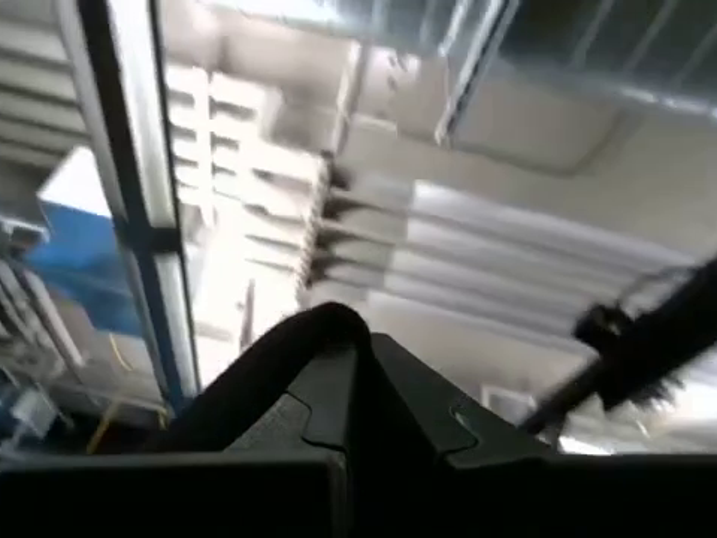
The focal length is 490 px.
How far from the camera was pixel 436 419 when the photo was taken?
0.222 ft

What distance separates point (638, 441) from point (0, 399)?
425.9 centimetres

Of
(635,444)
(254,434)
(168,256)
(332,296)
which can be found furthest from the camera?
(635,444)

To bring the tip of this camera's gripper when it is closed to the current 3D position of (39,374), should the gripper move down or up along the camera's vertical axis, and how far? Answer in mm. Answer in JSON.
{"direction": "down", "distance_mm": 725}

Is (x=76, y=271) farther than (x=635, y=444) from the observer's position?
No

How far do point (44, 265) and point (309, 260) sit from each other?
1.136 m

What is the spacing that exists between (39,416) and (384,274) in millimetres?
3455

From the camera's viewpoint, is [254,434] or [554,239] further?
[554,239]

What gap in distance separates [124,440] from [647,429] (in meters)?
3.880

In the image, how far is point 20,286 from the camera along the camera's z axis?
2.621m

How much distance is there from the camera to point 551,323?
182.2 cm

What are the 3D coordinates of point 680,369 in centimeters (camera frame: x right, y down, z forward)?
(37.4, 11.8, 59.4)

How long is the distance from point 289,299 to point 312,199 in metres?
0.570

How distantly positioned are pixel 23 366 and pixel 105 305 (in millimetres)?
1750

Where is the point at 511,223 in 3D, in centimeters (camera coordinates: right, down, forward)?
(46.3, -13.9, 152.7)

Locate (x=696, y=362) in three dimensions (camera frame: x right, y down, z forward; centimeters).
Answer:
(38.7, 10.8, 58.6)

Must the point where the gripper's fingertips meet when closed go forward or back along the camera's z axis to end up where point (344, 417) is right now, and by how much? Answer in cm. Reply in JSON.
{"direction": "back", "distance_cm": 4.3}

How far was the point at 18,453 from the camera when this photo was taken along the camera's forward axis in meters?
3.623

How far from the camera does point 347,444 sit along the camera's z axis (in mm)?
62

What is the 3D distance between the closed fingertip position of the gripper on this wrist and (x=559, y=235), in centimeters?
156.5

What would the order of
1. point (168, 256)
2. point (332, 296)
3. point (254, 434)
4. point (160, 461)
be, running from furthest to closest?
point (332, 296), point (168, 256), point (254, 434), point (160, 461)

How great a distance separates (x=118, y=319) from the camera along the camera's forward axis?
6.736 feet

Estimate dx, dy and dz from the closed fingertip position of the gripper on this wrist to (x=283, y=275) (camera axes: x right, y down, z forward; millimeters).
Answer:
(-292, 6, 1716)

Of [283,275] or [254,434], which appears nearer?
[254,434]

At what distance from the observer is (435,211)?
152.8 centimetres

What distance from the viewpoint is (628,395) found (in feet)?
2.127

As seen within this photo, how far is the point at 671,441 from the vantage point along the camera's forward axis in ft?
9.689
